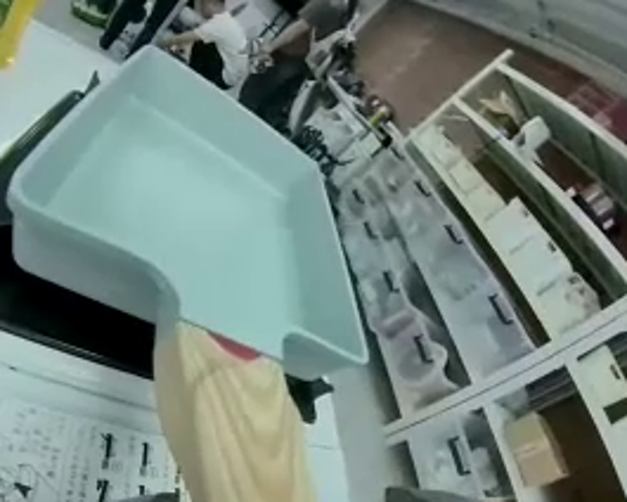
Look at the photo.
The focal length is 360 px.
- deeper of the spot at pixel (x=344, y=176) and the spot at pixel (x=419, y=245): the spot at pixel (x=344, y=176)
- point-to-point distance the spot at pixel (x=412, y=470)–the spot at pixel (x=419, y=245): 4.2 feet
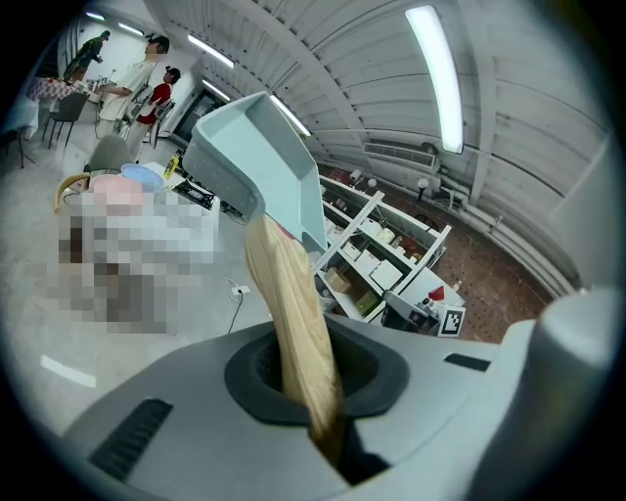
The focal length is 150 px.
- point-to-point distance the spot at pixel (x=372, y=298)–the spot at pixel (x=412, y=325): 5.3 feet
